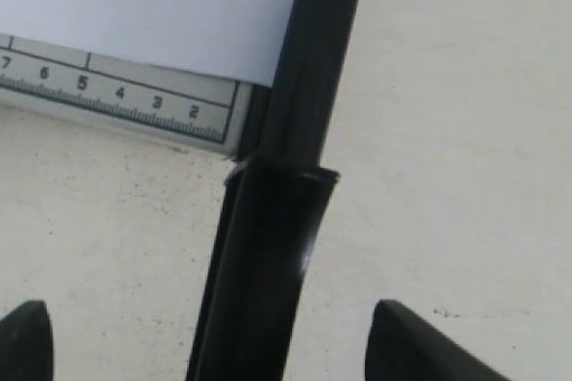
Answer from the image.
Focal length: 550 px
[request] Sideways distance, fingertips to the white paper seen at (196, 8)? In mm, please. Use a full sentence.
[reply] The horizontal offset in the image from the tool tip to the white paper seen at (196, 8) is 4mm to the left.
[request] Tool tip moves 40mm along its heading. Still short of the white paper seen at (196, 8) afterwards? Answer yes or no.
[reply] yes
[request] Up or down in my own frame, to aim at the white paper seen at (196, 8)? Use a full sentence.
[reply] Judging by the wrist camera, the tool tip reaches alignment with the white paper seen at (196, 8) by moving up.
